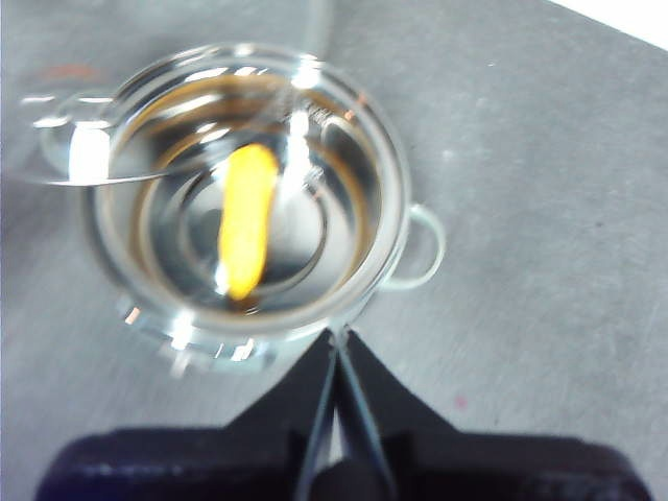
**If you measured from the camera, would the spot at pixel column 120, row 472 or the spot at pixel column 553, row 355 be closer?**
The spot at pixel column 120, row 472.

**Depth of the spot at pixel column 208, row 261 from the viewer?**
0.429 m.

**How far back from the lens is the spot at pixel column 474, row 328?**
0.473 m.

**how far away is the spot at pixel column 348, row 67 from the camera in this shot**
0.544 m.

**Tell me the distance from the viewpoint to the spot at pixel column 646, row 312.**
0.501 m.

**The spot at pixel column 547, row 225 — depth?**
0.516 m.

